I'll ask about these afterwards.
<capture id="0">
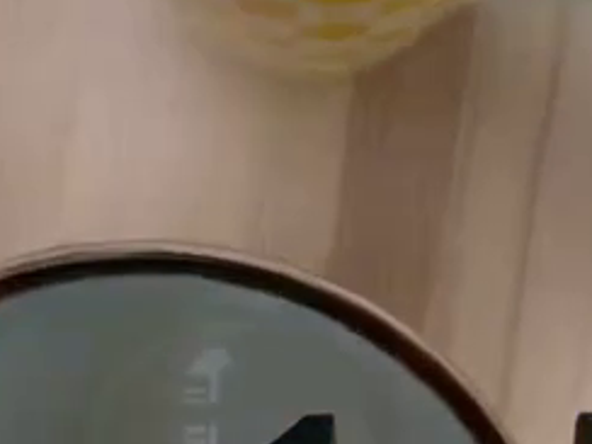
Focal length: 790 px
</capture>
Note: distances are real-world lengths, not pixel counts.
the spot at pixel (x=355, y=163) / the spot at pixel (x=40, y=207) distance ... 7.8 centimetres.
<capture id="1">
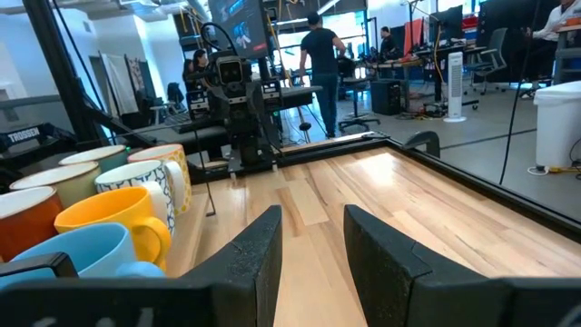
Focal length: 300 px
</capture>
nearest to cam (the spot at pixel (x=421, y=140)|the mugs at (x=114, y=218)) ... The mugs at (x=114, y=218).
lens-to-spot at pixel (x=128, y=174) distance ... 36.3 centimetres.
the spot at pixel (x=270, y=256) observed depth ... 7.5 centimetres.
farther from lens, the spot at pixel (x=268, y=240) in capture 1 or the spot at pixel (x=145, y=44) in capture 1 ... The spot at pixel (x=145, y=44) in capture 1.
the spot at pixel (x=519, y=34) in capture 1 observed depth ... 437.6 centimetres.
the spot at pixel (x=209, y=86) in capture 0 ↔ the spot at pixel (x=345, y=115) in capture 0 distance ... 3.4 centimetres.
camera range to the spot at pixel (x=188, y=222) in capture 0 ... 20.2 centimetres.
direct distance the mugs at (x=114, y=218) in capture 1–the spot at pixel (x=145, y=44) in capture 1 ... 596.5 centimetres.
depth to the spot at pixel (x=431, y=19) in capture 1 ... 447.8 centimetres.
